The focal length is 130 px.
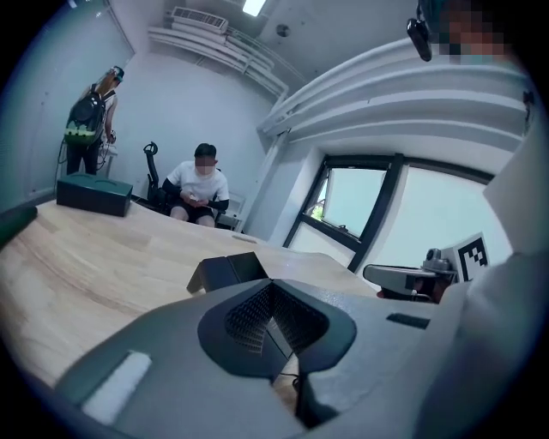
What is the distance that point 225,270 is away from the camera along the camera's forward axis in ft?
0.580

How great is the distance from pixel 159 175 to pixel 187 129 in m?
0.847

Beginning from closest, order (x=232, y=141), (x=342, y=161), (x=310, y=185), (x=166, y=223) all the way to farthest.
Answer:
(x=166, y=223) → (x=342, y=161) → (x=310, y=185) → (x=232, y=141)

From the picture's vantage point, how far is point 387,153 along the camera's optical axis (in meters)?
0.879

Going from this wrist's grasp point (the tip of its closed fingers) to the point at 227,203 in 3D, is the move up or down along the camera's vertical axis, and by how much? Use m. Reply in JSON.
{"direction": "up", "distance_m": 0.192}

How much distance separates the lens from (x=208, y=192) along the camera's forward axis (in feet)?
3.792

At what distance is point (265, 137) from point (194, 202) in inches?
74.51

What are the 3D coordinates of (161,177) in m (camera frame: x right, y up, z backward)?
(-1.800, 0.647, -1.649)

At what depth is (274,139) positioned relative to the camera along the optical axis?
1961 mm

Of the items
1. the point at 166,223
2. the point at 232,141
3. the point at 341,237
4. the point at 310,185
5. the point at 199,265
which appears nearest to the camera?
the point at 199,265

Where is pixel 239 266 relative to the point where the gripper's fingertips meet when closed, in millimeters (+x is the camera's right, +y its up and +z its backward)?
(-65, -27, -93)

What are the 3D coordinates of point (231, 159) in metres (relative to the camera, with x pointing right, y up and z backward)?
(-0.741, 0.995, -2.077)

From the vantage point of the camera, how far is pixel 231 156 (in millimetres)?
2057

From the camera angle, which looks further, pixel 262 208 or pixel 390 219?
pixel 262 208

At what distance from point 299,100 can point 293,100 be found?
7.1 centimetres

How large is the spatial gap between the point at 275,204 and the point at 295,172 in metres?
0.494

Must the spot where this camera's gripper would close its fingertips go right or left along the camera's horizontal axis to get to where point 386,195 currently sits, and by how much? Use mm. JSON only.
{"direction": "right", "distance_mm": 886}

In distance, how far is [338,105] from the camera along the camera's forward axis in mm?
863

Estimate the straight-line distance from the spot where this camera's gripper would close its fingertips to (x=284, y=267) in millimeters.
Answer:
384

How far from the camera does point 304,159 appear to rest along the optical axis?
1.501 metres

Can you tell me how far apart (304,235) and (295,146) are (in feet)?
4.323

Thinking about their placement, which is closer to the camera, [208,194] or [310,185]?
[208,194]

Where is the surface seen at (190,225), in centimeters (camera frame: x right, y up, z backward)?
(-30.9, -2.9, -42.9)

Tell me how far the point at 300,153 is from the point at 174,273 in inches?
70.52

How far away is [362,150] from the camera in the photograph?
1.053 meters

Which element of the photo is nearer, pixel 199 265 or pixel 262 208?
pixel 199 265

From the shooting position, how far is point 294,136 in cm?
180.9
